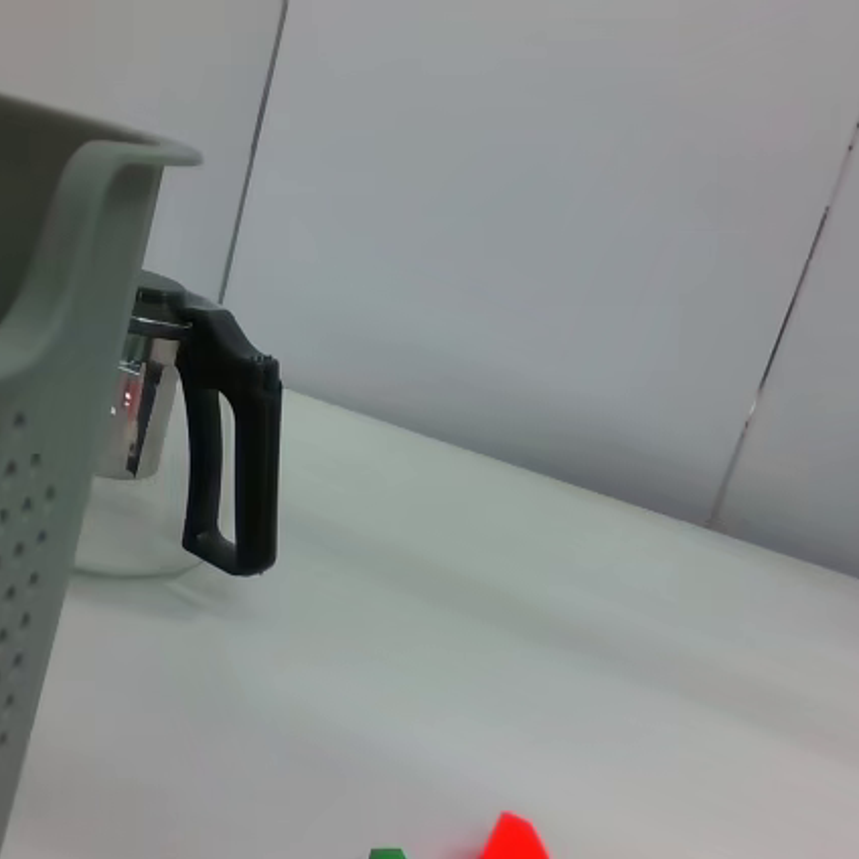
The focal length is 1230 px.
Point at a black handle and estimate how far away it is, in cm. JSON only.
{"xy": [219, 363], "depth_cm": 48.7}
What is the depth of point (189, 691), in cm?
44.7
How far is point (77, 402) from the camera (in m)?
0.265
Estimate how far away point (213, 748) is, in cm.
41.6
